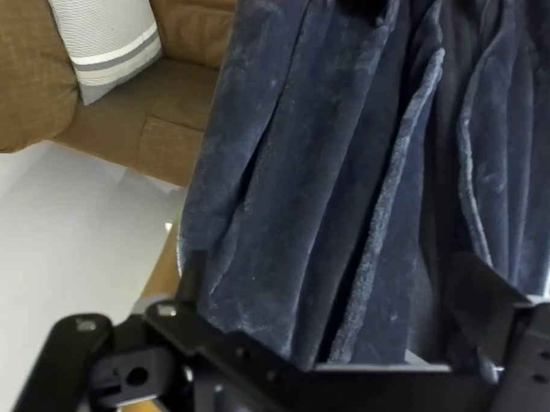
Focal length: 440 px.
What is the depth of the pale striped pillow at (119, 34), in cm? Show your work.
Real span ≈ 26.6 cm
Edges: (67, 53), (156, 22)
Apparent span = sqrt((156 - 67)^2 + (53 - 22)^2) = 94 px
Distance = focal length * real span / apparent span = 440 * 26.6 / 94 = 124.5 cm
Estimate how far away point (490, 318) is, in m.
0.13
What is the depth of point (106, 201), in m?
1.69
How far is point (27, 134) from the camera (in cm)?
128.8
